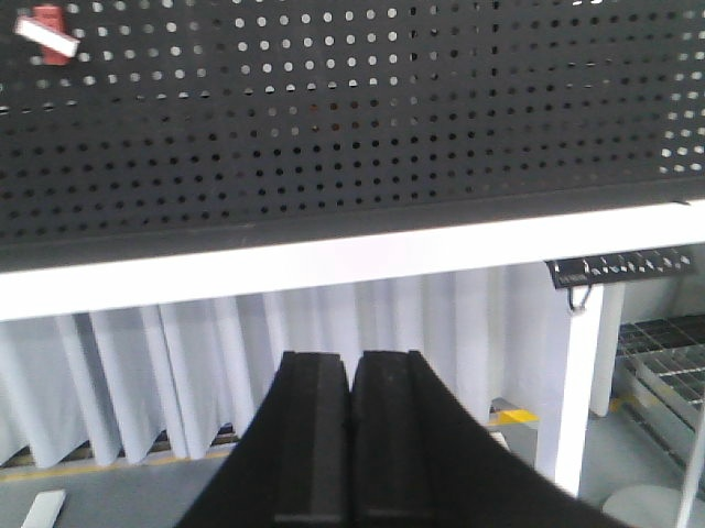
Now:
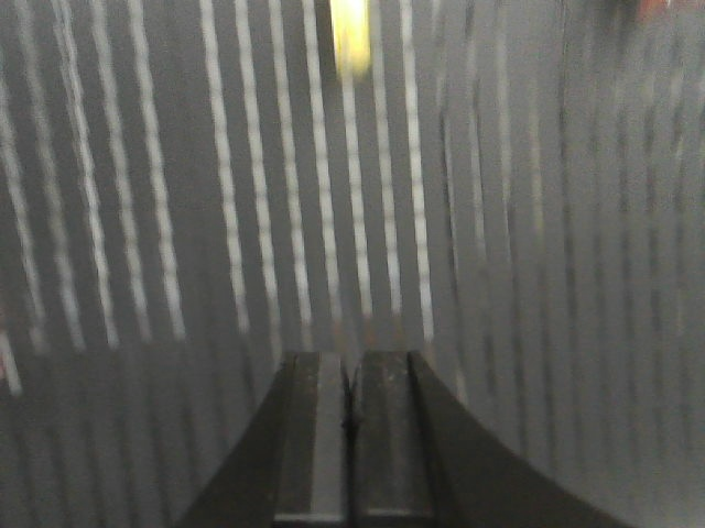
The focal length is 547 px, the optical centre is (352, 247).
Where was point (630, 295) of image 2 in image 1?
out of view
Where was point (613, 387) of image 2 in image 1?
[500, 64]
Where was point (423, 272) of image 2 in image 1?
out of view
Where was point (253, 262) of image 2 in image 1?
out of view
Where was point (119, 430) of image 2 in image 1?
[151, 71]
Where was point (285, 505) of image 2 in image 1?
on the gripper
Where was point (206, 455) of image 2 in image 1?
[212, 94]
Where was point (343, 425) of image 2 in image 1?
on the gripper
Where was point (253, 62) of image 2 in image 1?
out of view
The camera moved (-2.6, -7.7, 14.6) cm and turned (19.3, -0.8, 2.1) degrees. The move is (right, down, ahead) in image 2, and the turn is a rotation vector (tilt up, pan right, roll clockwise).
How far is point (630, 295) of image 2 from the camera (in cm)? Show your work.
Same point in image 1: out of view, so can't triangulate
Estimated depth: about 30.7 cm
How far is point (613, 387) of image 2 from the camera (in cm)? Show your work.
Same point in image 1: (500, 64)
Lens distortion: small
With the camera's turn undone = (500, 64) rotated by (-19.3, 0.8, -2.1) degrees = (497, 249)
Parallax in y = 249 - 387 = -138 px
Pixels from centre = 249 - 247 = 2 px
Depth = (focal length * move down - pixels from centre * move ahead) / parallax = (547 * (-7.7) - 2 * 14.6) / (-138) = (-4211.9 - 29.2) / (-138) = -4241.1 / (-138) = 30.7 cm
